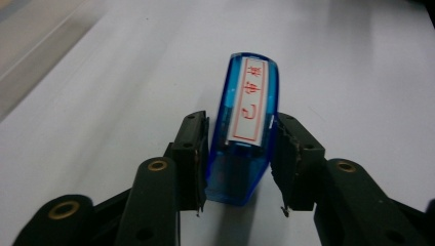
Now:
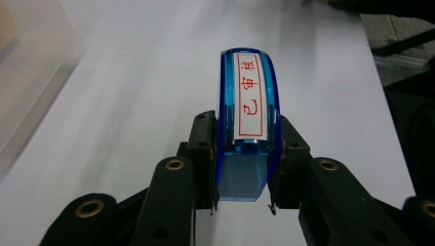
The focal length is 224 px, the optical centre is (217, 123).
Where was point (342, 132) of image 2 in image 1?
[406, 131]
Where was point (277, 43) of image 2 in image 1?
[325, 24]
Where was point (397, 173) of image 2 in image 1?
out of view
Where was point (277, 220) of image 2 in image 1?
hidden
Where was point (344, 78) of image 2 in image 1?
[406, 69]
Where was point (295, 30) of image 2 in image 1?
[347, 12]
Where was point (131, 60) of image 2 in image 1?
[156, 24]
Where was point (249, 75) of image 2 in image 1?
moved
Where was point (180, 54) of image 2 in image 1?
[211, 24]
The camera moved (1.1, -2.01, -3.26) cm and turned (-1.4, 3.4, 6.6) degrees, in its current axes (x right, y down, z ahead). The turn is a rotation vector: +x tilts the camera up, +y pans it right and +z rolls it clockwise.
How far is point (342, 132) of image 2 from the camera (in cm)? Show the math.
Same point in image 1: (406, 131)
Lens distortion: small
Corrected for the turn = (406, 131) rotated by (1.4, -3.4, -6.6) degrees = (384, 105)
Disparity in x = 384 - 342 = 42 px
Pixels from centre = 384 - 217 = 167 px
Depth = (focal length * move right - pixels from centre * move ahead) / disparity = (224 * 1.1 - 167 * (-3.26)) / 42 = (246.4 - (-544.42)) / 42 = 790.82 / 42 = 18.8 cm
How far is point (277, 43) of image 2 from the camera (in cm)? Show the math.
Same point in image 1: (325, 24)
Lens distortion: small
Corrected for the turn = (325, 24) rotated by (1.4, -3.4, -6.6) degrees = (298, 9)
Disparity in y = 9 - 43 = -34 px
Pixels from centre = 9 - 123 = -114 px
Depth = (focal length * move down - pixels from centre * move ahead) / disparity = (224 * (-2.01) - (-114) * (-3.26)) / (-34) = (-450.24 - 371.64) / (-34) = -821.88 / (-34) = 24.2 cm
